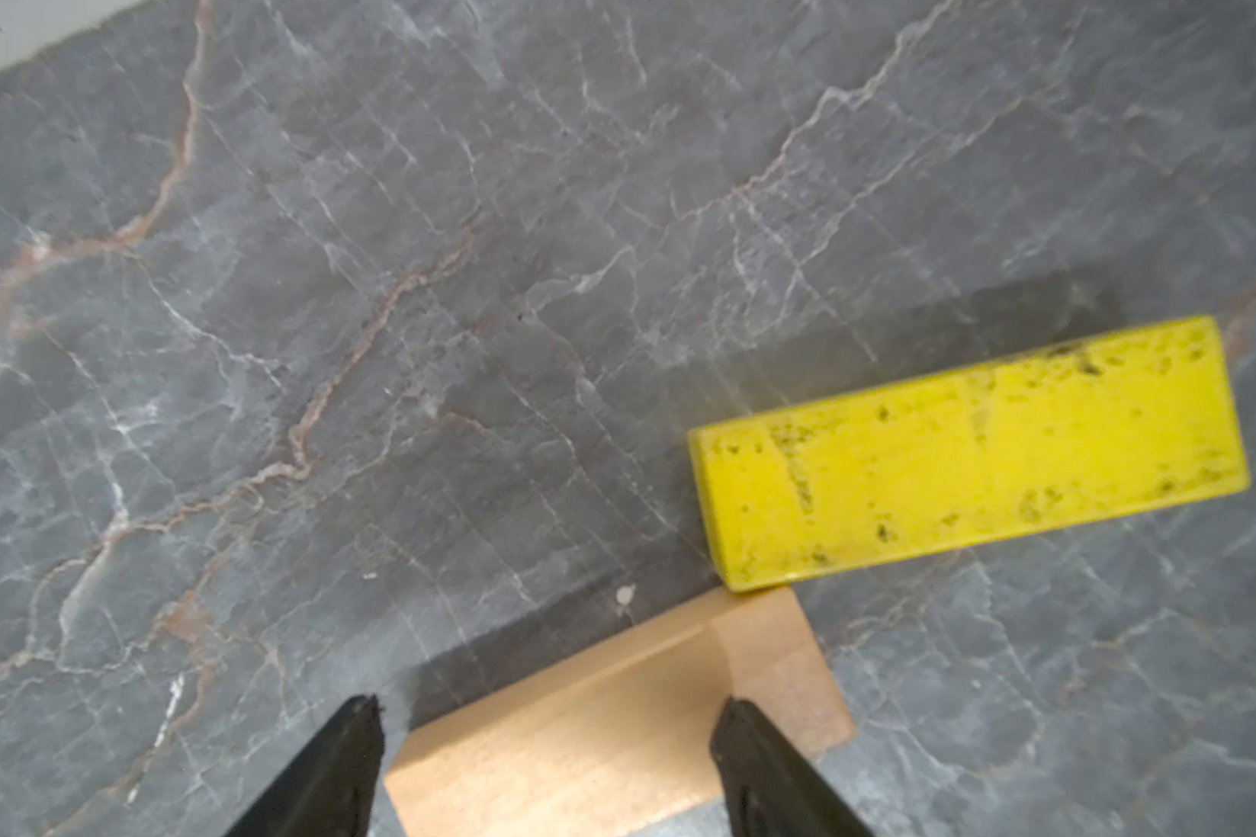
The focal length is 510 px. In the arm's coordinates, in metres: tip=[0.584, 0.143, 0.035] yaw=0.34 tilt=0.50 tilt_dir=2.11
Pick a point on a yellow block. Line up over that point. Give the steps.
Yellow block: pixel (1084, 431)
Spot straight below the gripper: (563, 704)
Error right in the image ~ 0.094 m
Error up in the image ~ 0.050 m
Image right, in the arm's axes = (cos(yaw), sin(yaw)) = (cos(0.34), sin(0.34)) = (0.943, 0.333)
Image up, in the arm's axes = (-sin(yaw), cos(yaw)) = (-0.333, 0.943)
Move = error right * image right + error up * image up = 0.094 * (0.943, 0.333) + 0.050 * (-0.333, 0.943) = (0.072, 0.078) m
Goal = tip + move = (0.584, 0.143) + (0.072, 0.078) = (0.656, 0.221) m
Distance to move = sqrt(0.072**2 + 0.078**2) = 0.106 m
Lined up to begin with (within 0.02 m)? 0.106 >= 0.02, so no
